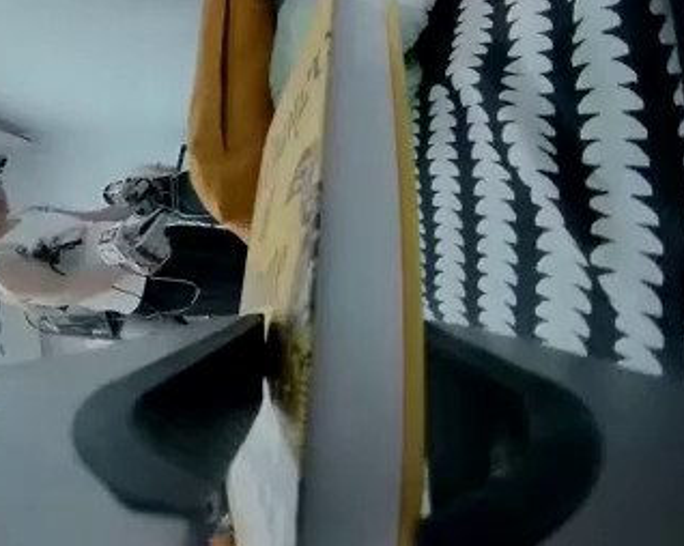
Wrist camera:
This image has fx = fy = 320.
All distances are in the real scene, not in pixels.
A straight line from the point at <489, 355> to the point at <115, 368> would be 8.0 centimetres long.
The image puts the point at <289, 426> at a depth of 8.5 centimetres.
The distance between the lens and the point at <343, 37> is 9.2 centimetres.
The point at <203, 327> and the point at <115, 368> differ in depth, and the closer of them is the point at <115, 368>.
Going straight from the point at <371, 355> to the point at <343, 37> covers 10.2 centimetres.
